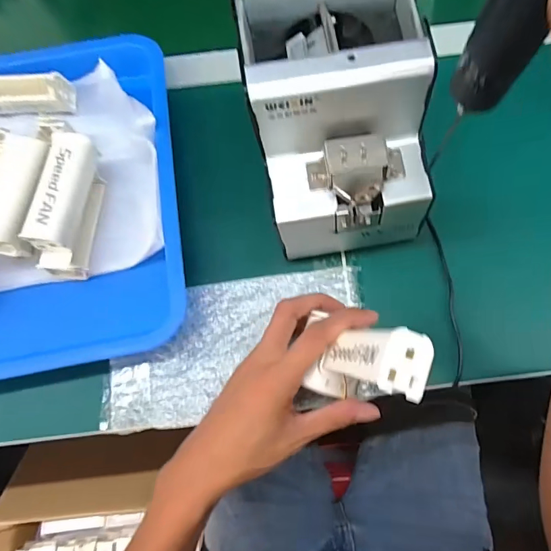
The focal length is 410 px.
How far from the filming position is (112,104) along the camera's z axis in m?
0.448

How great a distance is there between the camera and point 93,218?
1.391 ft

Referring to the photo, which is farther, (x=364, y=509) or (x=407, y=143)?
(x=364, y=509)

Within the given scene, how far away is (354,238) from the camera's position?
354mm

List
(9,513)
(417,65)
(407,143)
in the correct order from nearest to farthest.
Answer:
(417,65) < (407,143) < (9,513)

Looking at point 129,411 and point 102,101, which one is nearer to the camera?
point 129,411

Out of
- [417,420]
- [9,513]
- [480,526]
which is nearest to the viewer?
[480,526]

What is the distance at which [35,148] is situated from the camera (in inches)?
15.52

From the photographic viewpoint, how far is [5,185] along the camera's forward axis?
0.379 metres

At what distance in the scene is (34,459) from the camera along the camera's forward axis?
2.400ft

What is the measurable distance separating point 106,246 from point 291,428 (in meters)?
0.254

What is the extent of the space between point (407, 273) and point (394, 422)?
30.4 cm

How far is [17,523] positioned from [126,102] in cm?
68.4

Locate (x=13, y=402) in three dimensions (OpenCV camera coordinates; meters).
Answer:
(-0.580, 0.298, 0.996)

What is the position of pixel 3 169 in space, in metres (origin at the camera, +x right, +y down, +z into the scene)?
(-0.218, -0.083, 0.382)

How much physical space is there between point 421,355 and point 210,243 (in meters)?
0.259

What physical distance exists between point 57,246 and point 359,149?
10.40 inches

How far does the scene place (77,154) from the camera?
39.3 centimetres

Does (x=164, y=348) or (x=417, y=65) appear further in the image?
(x=164, y=348)

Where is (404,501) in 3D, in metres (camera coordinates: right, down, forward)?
(0.163, 0.283, 0.464)

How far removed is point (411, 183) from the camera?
30.7 cm

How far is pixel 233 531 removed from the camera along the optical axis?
454mm

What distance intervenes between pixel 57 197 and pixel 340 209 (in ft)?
0.784
